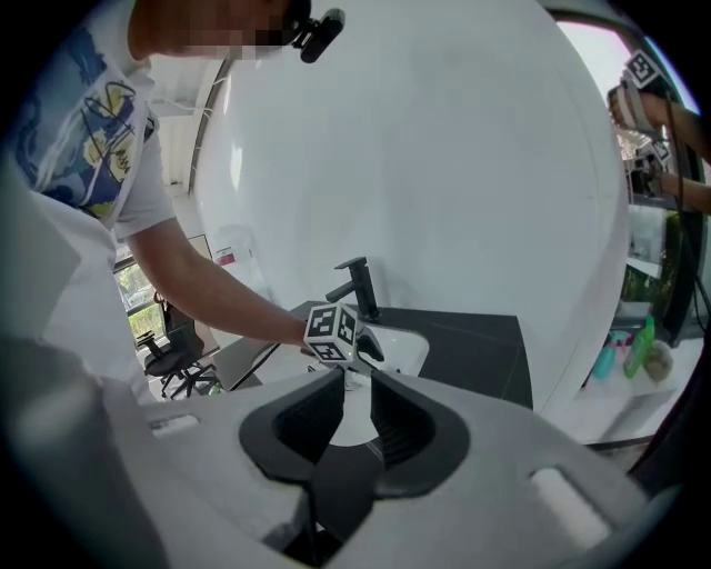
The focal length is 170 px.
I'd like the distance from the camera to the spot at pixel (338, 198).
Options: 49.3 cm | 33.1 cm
49.3 cm
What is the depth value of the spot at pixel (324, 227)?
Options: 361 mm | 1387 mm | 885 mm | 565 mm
565 mm
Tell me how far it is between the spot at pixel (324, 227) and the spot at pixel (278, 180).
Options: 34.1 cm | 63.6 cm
34.1 cm
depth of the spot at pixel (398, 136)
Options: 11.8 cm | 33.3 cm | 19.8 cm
33.3 cm
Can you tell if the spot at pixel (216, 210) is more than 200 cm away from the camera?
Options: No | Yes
No
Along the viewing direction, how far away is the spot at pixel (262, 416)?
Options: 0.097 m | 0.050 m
0.050 m
